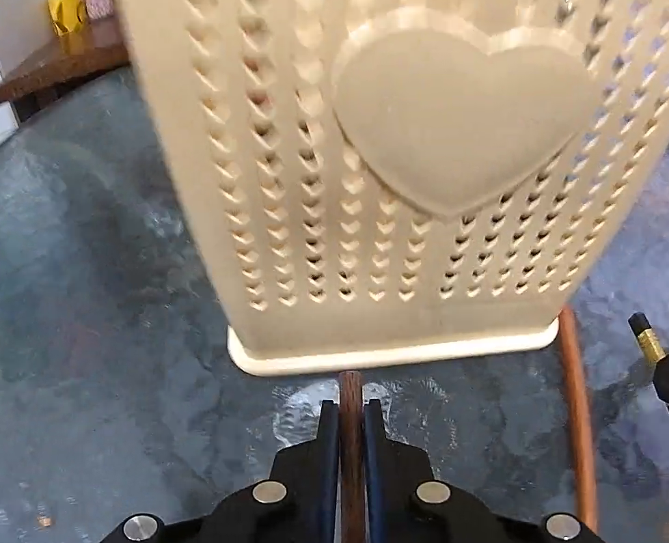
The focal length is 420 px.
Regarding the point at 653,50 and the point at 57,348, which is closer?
the point at 653,50

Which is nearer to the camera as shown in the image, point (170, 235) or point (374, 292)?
point (374, 292)

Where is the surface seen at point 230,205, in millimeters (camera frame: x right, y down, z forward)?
(-24, -15, 94)

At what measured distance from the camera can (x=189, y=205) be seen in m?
0.094

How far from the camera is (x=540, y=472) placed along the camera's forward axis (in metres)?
0.122

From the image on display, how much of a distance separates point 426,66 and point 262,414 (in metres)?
0.121

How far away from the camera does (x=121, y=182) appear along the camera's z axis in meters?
0.243

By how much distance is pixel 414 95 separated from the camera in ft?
0.247

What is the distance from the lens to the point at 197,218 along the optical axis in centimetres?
9.7

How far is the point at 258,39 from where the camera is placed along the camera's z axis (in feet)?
0.213

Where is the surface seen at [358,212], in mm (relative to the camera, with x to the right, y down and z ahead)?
(6, -14, 100)

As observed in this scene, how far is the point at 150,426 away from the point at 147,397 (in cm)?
1.2

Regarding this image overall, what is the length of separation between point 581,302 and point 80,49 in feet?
2.526

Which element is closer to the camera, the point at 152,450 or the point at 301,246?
the point at 301,246

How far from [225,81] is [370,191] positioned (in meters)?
0.041

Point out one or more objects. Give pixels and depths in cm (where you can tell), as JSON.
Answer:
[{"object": "dark brown chopstick", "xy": [352, 528], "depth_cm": 10.8}, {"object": "round glass table", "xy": [33, 289]}, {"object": "lighter brown chopstick", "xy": [580, 425], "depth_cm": 12.6}, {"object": "cream perforated utensil holder", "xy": [423, 132], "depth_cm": 8.2}]

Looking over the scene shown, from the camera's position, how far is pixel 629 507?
0.107m

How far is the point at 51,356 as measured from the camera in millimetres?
155
